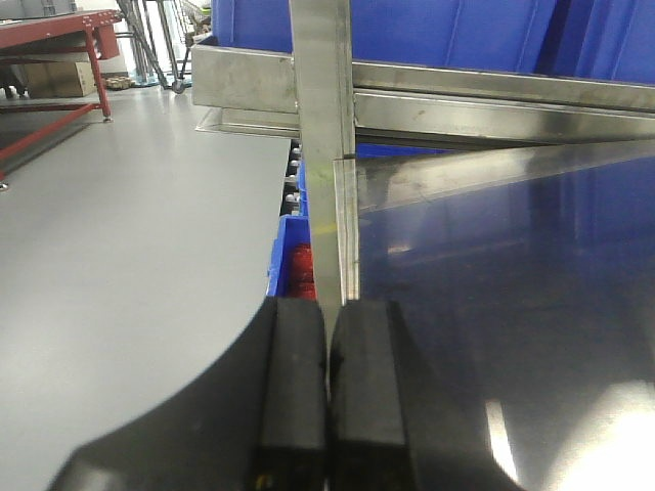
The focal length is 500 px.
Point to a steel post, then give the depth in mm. column 322, row 134, 581 mm
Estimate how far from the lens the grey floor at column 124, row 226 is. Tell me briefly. The grey floor at column 124, row 226 has a depth from the camera of 2313 mm.
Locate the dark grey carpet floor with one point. I can't see the dark grey carpet floor here.
